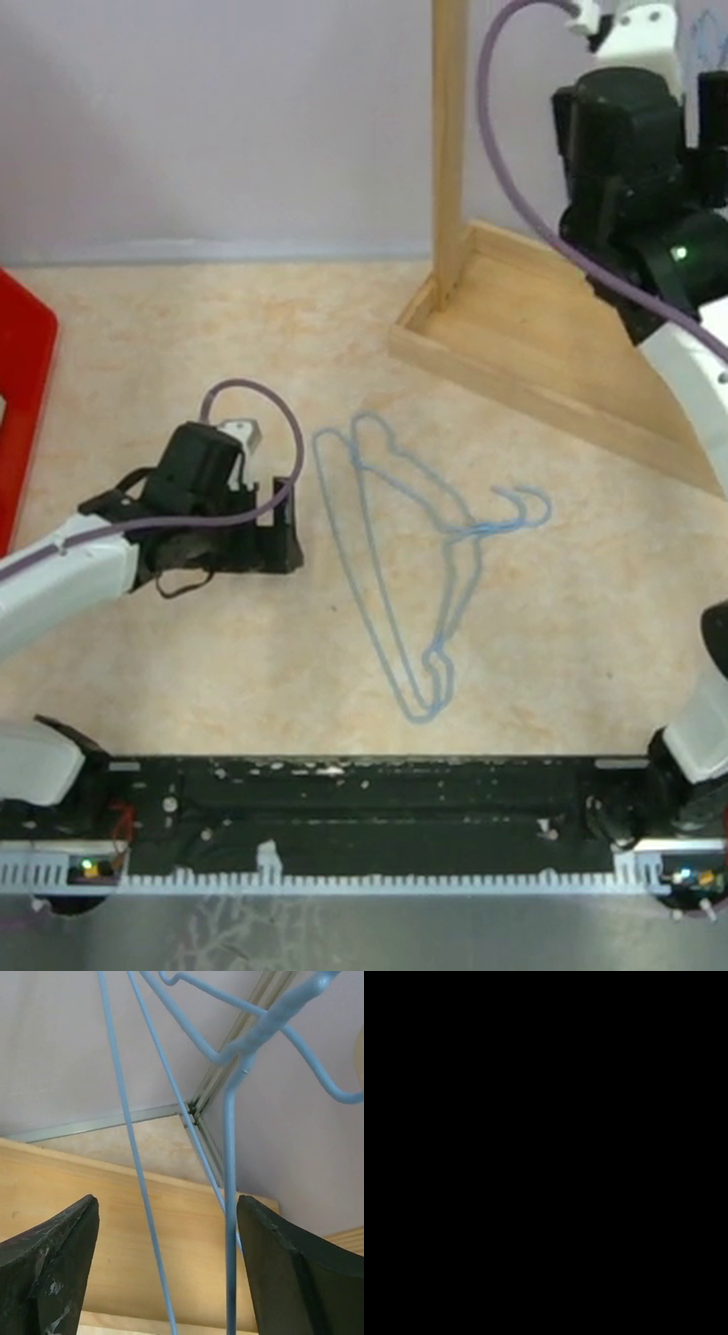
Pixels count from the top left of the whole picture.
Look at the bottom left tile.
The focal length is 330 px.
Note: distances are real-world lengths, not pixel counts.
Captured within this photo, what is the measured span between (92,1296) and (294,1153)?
385 mm

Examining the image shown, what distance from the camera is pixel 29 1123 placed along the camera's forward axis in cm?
57.0

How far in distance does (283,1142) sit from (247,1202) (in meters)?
0.447

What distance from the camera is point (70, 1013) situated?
0.413 m

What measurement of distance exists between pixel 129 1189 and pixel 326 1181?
1.050ft

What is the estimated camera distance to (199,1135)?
70.1 centimetres

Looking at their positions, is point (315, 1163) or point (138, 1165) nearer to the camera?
point (315, 1163)

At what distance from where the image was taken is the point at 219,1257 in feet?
1.866

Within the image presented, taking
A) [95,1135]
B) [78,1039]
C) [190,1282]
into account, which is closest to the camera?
[78,1039]

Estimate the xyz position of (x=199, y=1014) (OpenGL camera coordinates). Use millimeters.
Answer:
(26, 212, -502)

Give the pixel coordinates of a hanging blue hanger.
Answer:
[230,1199]

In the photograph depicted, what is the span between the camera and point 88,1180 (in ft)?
1.826

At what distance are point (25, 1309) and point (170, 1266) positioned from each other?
0.486 meters

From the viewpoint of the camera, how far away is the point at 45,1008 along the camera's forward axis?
0.394 m

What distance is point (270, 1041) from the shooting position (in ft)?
1.725

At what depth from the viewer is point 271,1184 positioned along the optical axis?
0.603 meters

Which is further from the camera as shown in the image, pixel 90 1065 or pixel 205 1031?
pixel 205 1031

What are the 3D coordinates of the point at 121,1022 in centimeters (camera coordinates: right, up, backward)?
(-8.5, 18.3, -45.9)
